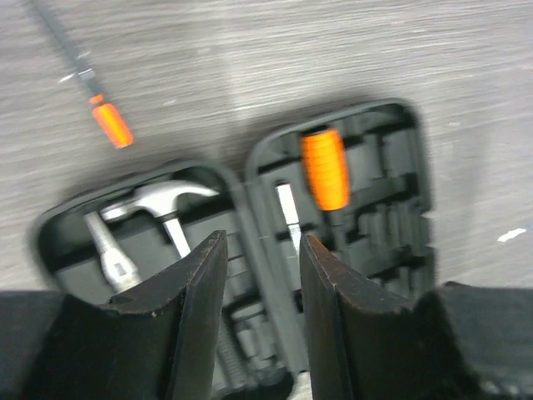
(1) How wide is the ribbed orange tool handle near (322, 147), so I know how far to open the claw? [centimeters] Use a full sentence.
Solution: The ribbed orange tool handle near (322, 147) is approximately 3.1 centimeters in width.
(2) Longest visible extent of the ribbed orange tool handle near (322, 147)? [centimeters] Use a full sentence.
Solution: Measured end to end, the ribbed orange tool handle near (322, 147) is approximately 6.2 centimeters.
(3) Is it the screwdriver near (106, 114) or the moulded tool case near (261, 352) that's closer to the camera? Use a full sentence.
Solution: Comparing how far the screwdriver near (106, 114) and the moulded tool case near (261, 352) are from the camera, the nearer is the screwdriver.
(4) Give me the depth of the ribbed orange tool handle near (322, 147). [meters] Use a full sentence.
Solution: From where the picture was taken, the ribbed orange tool handle near (322, 147) is about 0.240 meters away.
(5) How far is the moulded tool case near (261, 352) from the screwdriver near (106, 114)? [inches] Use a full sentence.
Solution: Taking depth into account, the moulded tool case near (261, 352) and the screwdriver near (106, 114) are 9.3 inches apart.
